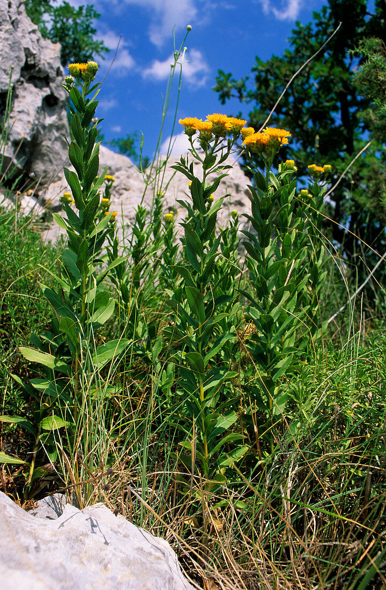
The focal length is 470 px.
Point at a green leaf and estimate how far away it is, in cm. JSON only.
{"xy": [45, 359], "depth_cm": 51.4}
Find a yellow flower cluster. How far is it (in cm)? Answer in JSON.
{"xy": [213, 125], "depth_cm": 48.6}
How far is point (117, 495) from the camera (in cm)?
48.2
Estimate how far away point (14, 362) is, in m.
0.615
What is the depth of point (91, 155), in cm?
51.6
